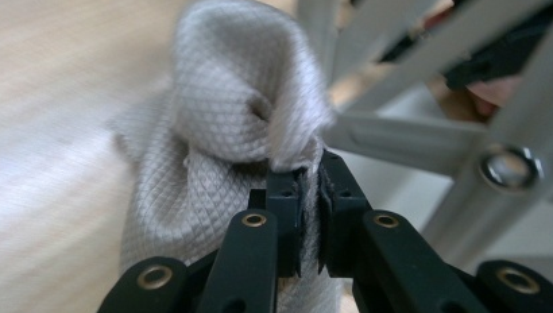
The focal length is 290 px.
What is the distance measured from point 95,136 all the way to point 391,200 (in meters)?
0.154

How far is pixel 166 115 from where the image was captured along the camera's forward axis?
0.389 ft

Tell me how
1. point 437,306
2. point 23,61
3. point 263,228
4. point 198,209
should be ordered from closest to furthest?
point 437,306
point 263,228
point 198,209
point 23,61

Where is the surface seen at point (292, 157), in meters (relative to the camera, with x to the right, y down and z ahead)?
(0.005, 0.000, 0.095)

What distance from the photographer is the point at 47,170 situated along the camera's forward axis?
0.362 feet

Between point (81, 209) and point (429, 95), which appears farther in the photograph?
point (429, 95)

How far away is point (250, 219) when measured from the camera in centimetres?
7.3

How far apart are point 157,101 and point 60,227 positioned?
64mm

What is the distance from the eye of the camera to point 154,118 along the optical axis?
5.07 inches

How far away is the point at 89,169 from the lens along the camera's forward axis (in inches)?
4.57

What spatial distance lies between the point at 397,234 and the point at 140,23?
5.82 inches

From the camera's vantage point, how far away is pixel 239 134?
0.329ft

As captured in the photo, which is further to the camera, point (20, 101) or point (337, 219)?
point (20, 101)

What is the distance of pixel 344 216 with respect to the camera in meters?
0.077

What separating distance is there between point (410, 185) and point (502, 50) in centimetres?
8.3

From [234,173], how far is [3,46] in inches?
4.26

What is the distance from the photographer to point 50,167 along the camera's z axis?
0.111 m

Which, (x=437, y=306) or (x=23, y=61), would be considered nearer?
(x=437, y=306)

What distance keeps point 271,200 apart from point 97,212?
78mm

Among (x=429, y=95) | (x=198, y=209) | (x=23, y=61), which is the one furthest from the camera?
(x=429, y=95)

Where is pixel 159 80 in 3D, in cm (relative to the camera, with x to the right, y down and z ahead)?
(-5.6, -3.6, 13.9)

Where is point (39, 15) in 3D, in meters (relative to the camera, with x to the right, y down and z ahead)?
(-0.103, -0.062, 0.126)

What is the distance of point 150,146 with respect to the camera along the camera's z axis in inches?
4.20
